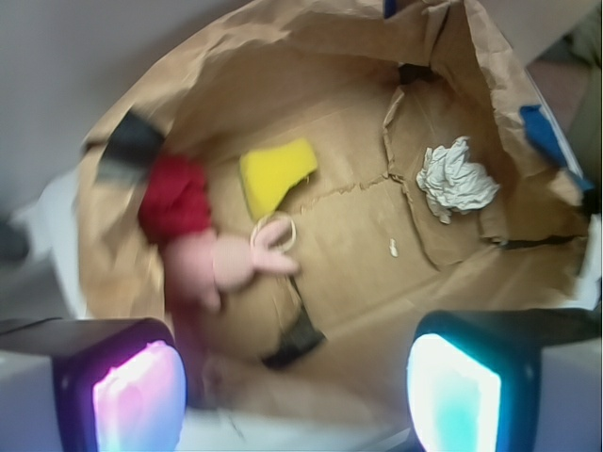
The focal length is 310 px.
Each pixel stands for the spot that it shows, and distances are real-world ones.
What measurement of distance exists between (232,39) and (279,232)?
0.12 meters

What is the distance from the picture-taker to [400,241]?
9.30 inches

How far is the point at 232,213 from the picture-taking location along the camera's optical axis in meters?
0.24

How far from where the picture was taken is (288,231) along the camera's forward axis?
0.714 ft

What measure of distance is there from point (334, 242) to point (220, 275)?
3.49 inches

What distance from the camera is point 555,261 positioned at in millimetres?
149

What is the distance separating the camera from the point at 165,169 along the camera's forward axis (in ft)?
0.67

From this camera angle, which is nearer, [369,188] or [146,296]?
[146,296]

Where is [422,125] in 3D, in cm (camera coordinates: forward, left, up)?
(24.5, -10.9, 8.4)

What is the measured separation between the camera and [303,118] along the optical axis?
0.25m

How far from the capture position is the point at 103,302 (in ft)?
0.46

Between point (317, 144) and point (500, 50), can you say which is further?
point (317, 144)

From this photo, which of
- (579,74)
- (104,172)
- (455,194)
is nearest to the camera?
(104,172)

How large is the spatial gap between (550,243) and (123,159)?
0.23m

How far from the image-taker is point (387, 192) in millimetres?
241

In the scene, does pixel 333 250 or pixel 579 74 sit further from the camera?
pixel 579 74

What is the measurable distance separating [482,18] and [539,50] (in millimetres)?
131

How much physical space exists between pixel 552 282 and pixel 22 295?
370mm

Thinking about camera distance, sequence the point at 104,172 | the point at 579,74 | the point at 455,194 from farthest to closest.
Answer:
the point at 579,74, the point at 455,194, the point at 104,172

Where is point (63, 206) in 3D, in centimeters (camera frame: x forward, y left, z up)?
(24.3, 18.1, 2.0)

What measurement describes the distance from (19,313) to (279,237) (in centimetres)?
23.4

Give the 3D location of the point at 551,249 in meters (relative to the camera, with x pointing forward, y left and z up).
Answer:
(0.160, -0.146, -0.010)

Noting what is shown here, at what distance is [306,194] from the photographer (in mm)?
240
